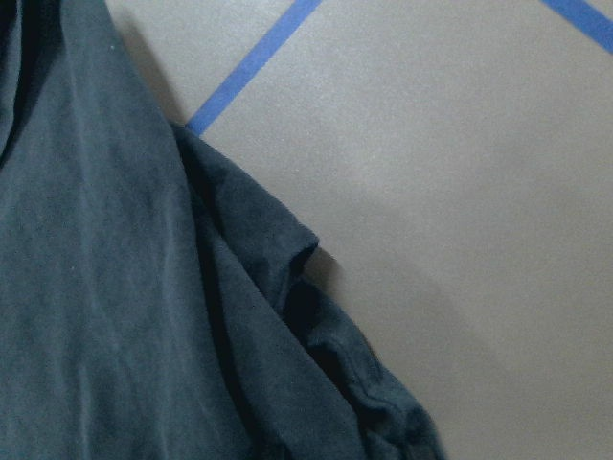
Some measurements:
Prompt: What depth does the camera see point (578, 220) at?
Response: about 17 cm

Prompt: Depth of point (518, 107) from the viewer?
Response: about 18 cm

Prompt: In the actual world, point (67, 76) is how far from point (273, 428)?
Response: about 18 cm

